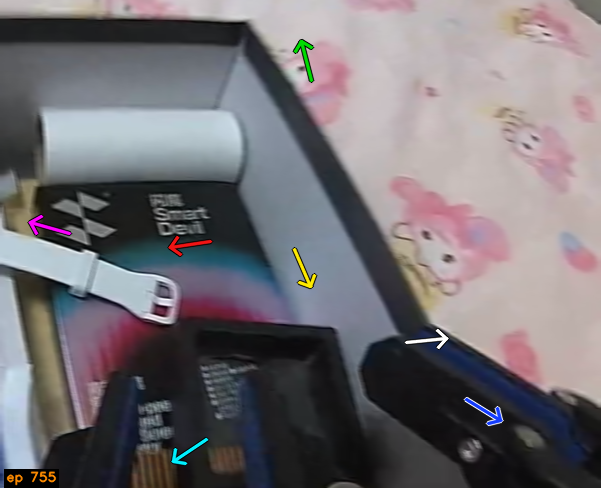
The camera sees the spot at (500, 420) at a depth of 11.6 centimetres.
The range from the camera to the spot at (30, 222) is 22.3 centimetres.
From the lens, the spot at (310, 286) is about 24.4 centimetres away.
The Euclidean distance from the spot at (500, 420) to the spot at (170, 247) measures 16.7 centimetres.
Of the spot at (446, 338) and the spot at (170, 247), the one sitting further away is the spot at (170, 247).
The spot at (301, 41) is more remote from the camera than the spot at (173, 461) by 23.4 centimetres.
